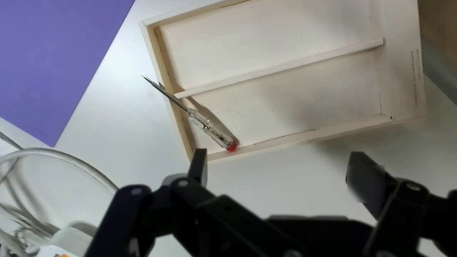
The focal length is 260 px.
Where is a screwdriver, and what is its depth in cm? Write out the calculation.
Pixel: (197, 119)
Edge pixels: (141, 75), (235, 148)
Size in pixels = sqrt((235 - 141)**2 + (148 - 75)**2) = 119 px
Actual size ~ 14.0 cm
Depth = focal length * actual size / size in pixels = 260 * 14.0 / 119 = 30.6 cm
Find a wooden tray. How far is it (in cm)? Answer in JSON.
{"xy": [297, 70], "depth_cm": 31.5}
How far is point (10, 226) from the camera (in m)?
0.382
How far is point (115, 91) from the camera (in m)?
0.329
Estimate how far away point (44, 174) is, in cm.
36.0
